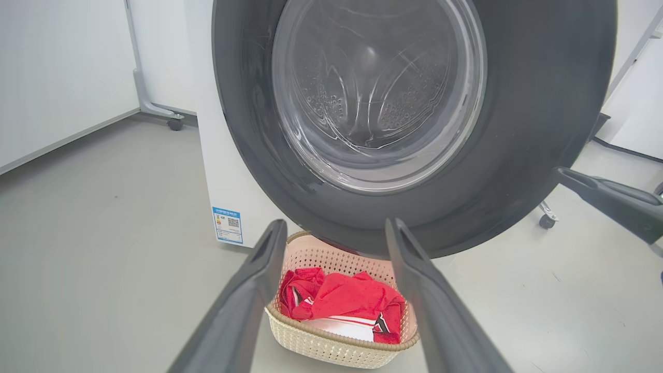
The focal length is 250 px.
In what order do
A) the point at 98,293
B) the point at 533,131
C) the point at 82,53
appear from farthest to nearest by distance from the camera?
the point at 82,53
the point at 98,293
the point at 533,131

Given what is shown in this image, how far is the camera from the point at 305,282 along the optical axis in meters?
0.494

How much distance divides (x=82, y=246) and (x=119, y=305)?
17.6 centimetres

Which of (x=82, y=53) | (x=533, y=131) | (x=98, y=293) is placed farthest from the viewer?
(x=82, y=53)

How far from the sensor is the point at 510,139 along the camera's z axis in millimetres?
276

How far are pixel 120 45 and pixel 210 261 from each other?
92.2cm

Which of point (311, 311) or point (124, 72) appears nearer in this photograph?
point (311, 311)

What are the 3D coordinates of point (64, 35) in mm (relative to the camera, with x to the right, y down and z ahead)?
(-810, -494, 686)

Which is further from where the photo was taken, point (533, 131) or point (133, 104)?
point (133, 104)

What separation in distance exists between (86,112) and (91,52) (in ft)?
0.652

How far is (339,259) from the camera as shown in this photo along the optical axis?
0.560 meters

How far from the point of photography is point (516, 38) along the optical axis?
9.59 inches

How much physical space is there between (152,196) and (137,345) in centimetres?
40.4

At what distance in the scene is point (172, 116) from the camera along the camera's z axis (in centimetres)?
104.0

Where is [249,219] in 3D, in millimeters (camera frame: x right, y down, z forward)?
(-190, 44, 565)

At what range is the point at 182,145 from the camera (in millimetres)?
918

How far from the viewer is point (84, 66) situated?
30.35 inches

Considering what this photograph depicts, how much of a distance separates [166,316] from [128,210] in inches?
12.77

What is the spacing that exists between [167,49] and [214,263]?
0.860 m

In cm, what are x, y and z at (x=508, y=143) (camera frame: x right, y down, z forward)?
(19.4, -6.3, 27.8)

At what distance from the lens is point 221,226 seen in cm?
58.9

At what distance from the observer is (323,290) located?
1.565 ft

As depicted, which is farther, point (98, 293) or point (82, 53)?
point (82, 53)
